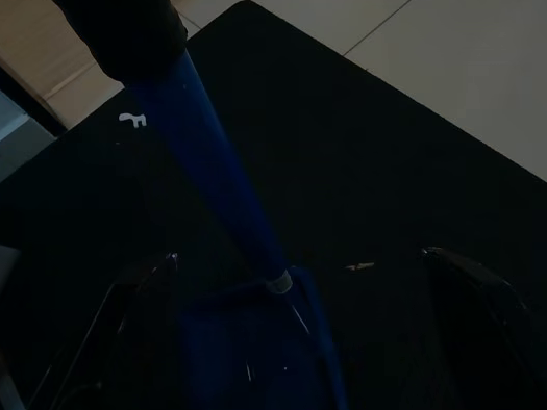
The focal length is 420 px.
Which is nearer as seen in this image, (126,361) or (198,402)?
(126,361)

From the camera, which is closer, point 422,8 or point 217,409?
point 217,409

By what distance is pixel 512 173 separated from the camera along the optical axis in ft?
2.36

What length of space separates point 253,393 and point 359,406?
6.00 inches

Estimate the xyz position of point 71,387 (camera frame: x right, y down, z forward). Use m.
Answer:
(-0.032, 0.029, 0.069)

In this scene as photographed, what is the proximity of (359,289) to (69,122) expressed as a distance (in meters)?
0.75

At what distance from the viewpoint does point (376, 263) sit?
2.239ft

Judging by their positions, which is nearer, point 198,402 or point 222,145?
point 222,145

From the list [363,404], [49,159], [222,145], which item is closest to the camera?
[222,145]

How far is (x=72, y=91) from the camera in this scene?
1.03 metres

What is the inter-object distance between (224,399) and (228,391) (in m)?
0.01

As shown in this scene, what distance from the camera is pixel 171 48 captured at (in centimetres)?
9.4

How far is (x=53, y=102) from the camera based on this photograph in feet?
3.33

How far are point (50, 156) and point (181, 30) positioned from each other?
943mm

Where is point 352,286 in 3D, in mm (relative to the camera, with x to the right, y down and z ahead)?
(123, 126, 672)

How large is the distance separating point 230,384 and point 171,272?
597mm

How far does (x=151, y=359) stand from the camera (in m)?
0.09

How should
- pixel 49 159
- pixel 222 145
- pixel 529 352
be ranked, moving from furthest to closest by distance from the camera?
pixel 49 159 > pixel 222 145 > pixel 529 352

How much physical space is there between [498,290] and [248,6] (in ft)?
3.60

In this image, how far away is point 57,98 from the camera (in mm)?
1020

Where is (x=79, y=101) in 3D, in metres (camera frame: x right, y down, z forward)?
(-0.466, -0.250, 1.003)

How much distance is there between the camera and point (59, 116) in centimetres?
98.2

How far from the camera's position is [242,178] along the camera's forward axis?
0.514 feet
